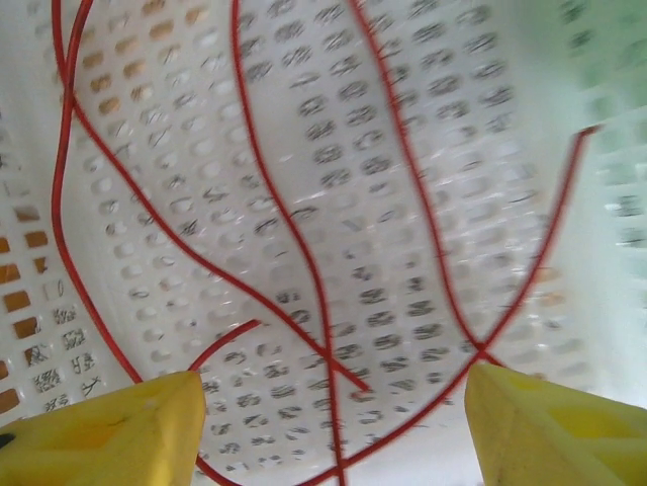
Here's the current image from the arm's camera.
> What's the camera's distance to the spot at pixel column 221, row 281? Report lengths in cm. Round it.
It's roughly 16 centimetres from the lens.
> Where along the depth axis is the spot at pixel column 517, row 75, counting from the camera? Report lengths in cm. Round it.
Its depth is about 13 centimetres.
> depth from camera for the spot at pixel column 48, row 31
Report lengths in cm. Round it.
The depth is 16 centimetres.
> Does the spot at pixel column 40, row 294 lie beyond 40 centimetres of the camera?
Nope.
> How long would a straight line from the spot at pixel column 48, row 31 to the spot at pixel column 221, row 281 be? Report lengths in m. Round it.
About 0.12 metres, straight-line.
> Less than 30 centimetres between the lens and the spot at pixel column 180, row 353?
Yep.
